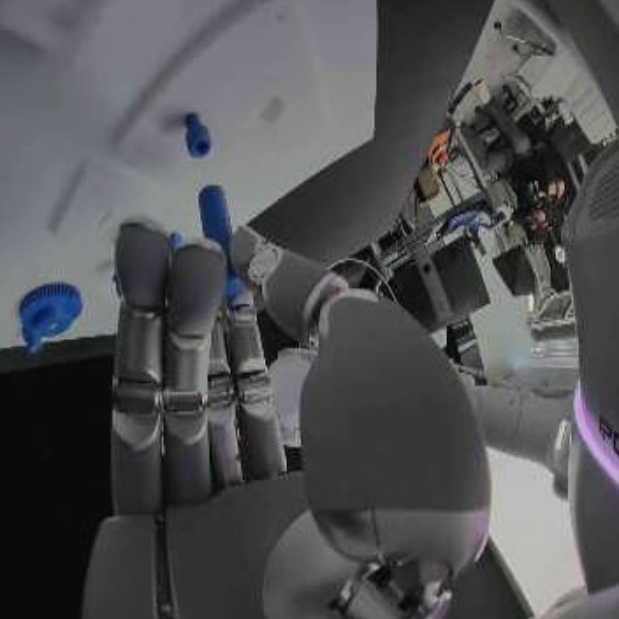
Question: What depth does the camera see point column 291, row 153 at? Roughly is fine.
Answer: I'd estimate 19 centimeters.

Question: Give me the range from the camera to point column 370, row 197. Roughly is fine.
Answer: Point column 370, row 197 sits about 36 centimeters away.

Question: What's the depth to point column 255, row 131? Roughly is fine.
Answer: Looks like 14 centimeters.

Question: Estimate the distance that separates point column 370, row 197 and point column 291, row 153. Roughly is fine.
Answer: Estimated: 21 centimeters.

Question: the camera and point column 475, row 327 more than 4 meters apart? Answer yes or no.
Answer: no

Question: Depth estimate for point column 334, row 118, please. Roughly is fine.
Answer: Estimated at 17 centimeters.

